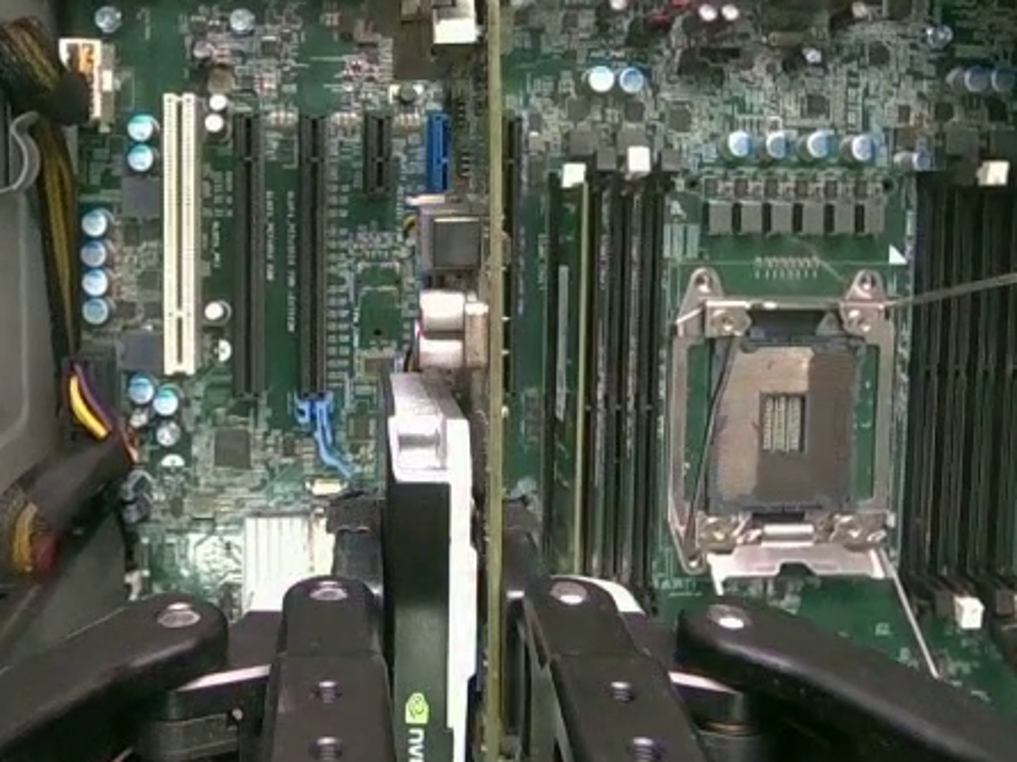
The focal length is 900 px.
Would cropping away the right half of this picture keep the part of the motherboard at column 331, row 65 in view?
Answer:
yes
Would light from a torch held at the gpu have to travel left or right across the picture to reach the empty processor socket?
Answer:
right
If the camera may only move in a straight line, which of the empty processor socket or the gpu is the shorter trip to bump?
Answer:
the gpu
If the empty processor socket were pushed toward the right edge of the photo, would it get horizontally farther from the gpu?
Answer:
yes
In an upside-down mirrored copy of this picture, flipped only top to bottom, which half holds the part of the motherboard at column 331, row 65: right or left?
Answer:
left
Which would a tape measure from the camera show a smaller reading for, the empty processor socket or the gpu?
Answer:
the gpu
